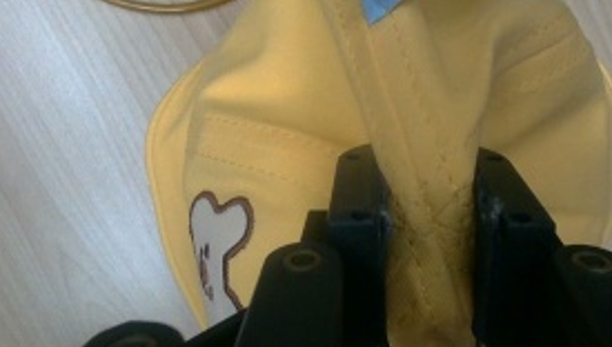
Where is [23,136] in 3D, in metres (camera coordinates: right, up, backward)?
(-0.151, 0.020, -0.283)

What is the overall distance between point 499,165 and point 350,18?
0.041 m

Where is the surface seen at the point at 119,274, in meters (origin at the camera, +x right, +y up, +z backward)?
(-0.104, -0.057, -0.289)

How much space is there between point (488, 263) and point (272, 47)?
0.069 meters

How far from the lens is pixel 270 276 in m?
0.069

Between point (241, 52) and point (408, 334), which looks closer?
point (408, 334)

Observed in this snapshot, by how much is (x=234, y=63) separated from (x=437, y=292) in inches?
3.09

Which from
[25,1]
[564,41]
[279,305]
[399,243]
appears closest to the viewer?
[279,305]

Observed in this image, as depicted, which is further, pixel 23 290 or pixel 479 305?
pixel 23 290

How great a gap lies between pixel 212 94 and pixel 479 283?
0.080 metres

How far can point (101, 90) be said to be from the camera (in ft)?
0.926

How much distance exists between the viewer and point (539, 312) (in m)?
0.076

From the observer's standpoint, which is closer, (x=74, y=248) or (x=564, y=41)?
(x=564, y=41)

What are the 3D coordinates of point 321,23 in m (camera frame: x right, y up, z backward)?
(0.004, 0.033, -0.106)

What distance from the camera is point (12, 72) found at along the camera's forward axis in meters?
0.281

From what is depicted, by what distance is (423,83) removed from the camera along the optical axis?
8.8cm

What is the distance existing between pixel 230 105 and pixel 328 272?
6.3 cm

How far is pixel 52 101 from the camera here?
0.926ft

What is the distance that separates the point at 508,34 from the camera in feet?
0.353

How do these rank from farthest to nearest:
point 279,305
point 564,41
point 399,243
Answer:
point 564,41, point 399,243, point 279,305

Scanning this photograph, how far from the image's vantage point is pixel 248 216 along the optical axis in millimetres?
109

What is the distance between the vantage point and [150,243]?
0.289 m

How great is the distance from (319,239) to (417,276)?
2.1 centimetres
